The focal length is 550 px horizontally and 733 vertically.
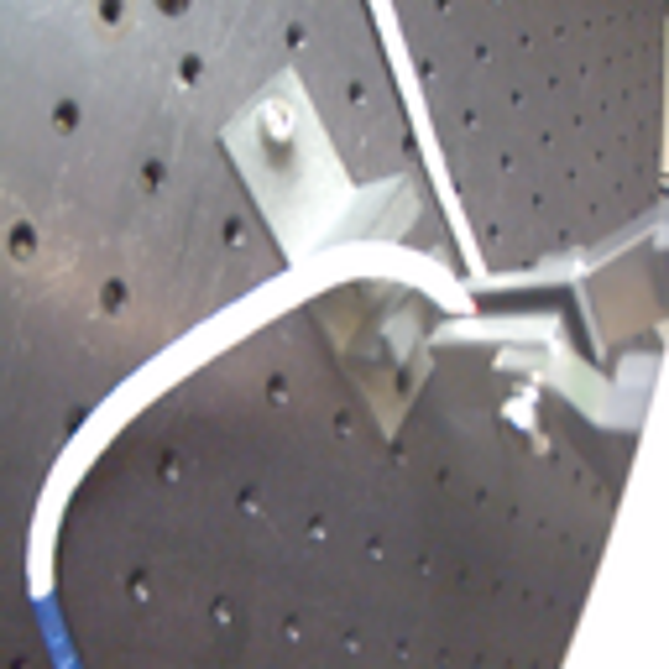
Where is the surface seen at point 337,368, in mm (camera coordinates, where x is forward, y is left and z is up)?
(162, 1, -7)

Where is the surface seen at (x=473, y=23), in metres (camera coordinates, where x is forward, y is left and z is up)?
(0.199, -0.053, 0.094)

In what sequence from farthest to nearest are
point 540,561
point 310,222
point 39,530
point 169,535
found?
point 540,561 > point 310,222 > point 169,535 > point 39,530

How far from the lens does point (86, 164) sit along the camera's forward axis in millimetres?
118

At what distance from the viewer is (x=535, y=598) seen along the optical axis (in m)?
0.230

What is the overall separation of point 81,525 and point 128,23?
0.093 m

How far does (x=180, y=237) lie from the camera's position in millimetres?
133

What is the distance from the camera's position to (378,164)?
17.1 centimetres

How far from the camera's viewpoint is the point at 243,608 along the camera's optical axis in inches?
5.65

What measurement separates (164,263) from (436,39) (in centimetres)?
11.8

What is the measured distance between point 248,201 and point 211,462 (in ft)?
0.173

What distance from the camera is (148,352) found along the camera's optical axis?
0.128m

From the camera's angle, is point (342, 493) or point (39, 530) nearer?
point (39, 530)

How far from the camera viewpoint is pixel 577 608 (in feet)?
0.838

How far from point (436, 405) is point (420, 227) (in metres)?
0.046

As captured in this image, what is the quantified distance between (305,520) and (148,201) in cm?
8.0

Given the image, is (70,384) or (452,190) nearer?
(70,384)

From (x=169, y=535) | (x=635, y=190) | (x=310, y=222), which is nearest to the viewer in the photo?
(x=169, y=535)

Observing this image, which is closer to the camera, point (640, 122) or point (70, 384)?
point (70, 384)

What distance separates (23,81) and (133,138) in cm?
2.9

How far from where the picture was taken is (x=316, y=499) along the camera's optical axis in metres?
0.158

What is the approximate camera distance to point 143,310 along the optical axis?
0.127 meters

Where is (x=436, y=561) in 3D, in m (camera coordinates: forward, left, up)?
(0.189, -0.035, -0.060)
